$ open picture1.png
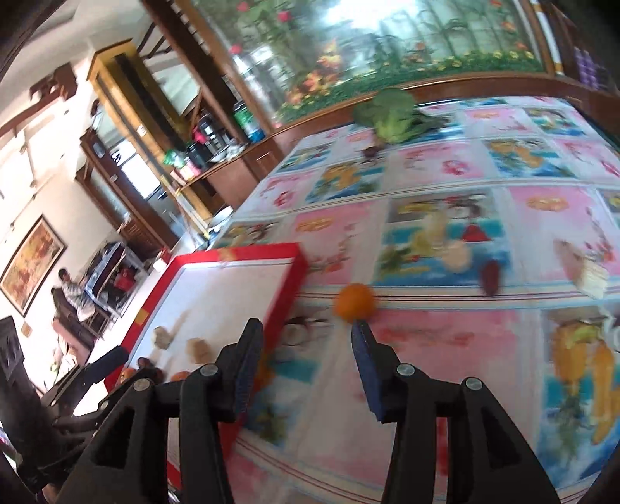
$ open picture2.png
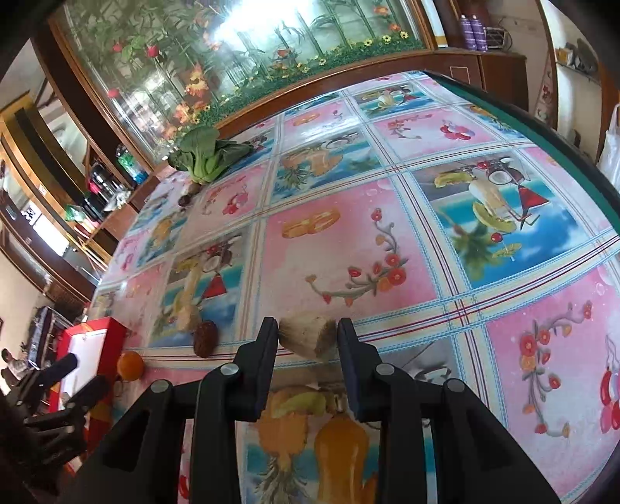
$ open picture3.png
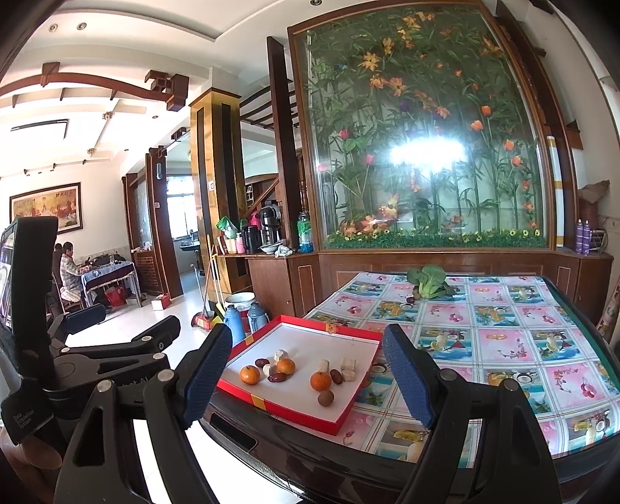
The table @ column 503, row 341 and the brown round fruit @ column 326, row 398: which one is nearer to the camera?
brown round fruit
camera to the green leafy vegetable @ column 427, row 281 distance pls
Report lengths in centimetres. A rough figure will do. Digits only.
63
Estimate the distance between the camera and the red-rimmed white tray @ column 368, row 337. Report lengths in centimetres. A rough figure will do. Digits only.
47
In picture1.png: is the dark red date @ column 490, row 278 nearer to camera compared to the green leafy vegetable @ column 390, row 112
Yep
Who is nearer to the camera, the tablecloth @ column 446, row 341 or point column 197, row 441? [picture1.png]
point column 197, row 441
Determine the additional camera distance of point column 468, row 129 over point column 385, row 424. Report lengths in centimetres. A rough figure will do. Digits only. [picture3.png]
84
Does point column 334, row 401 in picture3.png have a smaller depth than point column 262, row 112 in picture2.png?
Yep
